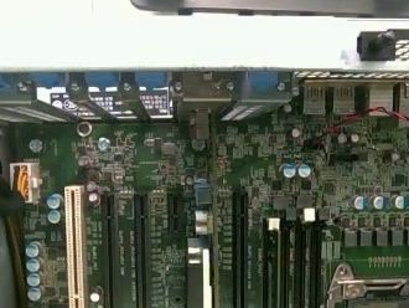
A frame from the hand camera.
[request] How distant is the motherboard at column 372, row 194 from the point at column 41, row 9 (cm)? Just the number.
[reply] 24.3
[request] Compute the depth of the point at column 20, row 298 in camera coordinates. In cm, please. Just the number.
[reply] 29.8
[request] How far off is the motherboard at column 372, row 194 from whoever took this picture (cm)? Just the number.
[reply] 31.3
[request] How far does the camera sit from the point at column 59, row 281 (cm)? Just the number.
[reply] 30.0
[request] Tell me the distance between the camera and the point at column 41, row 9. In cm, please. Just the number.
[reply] 32.2
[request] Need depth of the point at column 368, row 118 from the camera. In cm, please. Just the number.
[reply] 31.2
